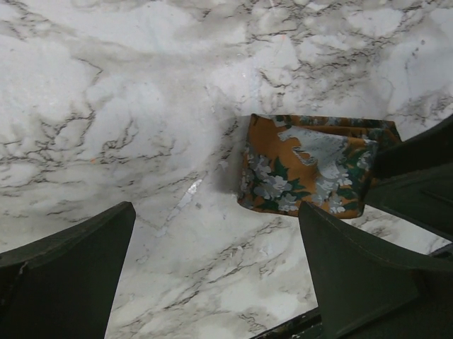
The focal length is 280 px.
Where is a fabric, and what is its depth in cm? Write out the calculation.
Position in the image: (313, 159)
Edges: (243, 163), (371, 169)
Apparent span = sqrt((371 - 243)^2 + (169 - 163)^2) = 128 px
Actual span: about 9.3 cm
Depth = focal length * actual span / apparent span = 280 * 9.3 / 128 = 20.3 cm
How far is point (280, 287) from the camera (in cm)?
27.4
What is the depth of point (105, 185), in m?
0.187
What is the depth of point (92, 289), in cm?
10.4
